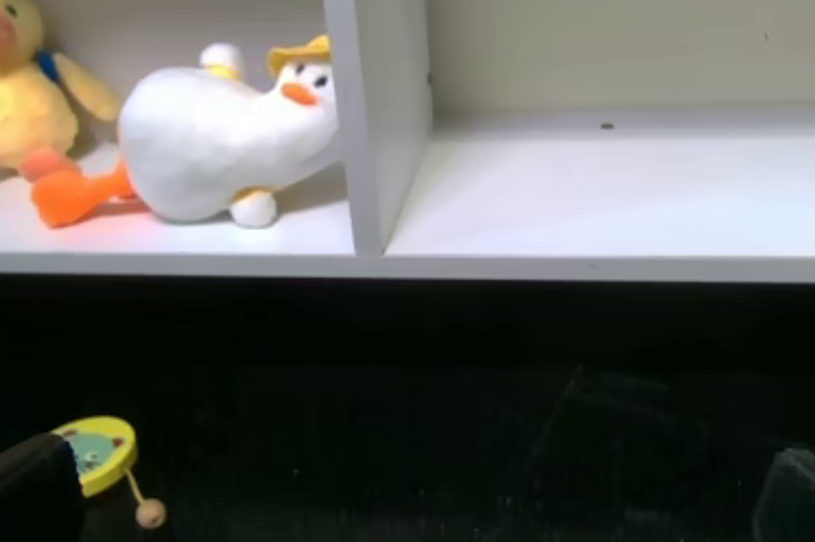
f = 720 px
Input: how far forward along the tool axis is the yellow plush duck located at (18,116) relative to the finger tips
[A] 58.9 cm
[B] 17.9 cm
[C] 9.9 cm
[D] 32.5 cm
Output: [D]
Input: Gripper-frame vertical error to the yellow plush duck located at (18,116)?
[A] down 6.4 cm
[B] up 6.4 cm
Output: [A]
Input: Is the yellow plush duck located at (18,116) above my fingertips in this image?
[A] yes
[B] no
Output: [A]
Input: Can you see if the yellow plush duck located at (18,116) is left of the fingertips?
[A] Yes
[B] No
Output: [A]
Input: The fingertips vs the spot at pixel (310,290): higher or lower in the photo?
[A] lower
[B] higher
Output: [A]
